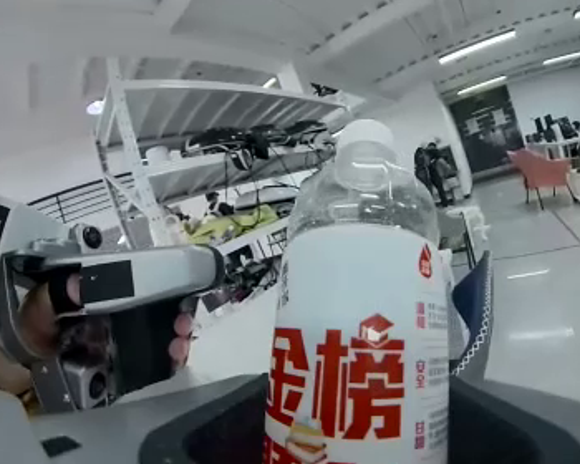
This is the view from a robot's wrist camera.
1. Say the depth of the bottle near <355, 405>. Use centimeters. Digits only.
5
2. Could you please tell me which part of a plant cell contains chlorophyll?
The chloroplast.
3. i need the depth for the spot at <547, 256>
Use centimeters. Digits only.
137
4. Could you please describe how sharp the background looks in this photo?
Somewhat soft and blurry.
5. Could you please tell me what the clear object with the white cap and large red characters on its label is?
It is a plastic bottle with a white label.
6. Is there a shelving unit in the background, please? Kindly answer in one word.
Yes
